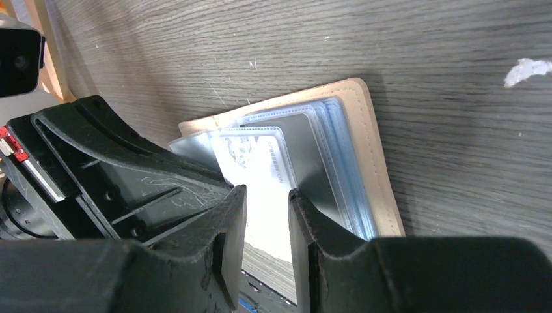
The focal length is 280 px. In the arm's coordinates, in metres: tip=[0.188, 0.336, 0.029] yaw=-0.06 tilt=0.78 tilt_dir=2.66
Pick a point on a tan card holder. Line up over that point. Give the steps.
Tan card holder: at (349, 89)
Spot straight below the gripper: (281, 184)
Gap right in the picture ≈ 0.030 m
Gap up in the picture ≈ 0.061 m
Picture right, in the arm's axes = (cos(yaw), sin(yaw)) = (cos(-0.06), sin(-0.06)) = (0.998, -0.060)
Picture up, in the arm's axes = (-sin(yaw), cos(yaw)) = (0.060, 0.998)
Move = gap right × picture right + gap up × picture up = 0.030 × (0.998, -0.060) + 0.061 × (0.060, 0.998) = (0.034, 0.059) m
Goal = tip + move = (0.188, 0.336) + (0.034, 0.059) = (0.222, 0.395) m
Distance to move = √(0.034² + 0.059²) = 0.068 m
Lined up before moving (within 0.02 m)? 0.068 ≥ 0.02, so no
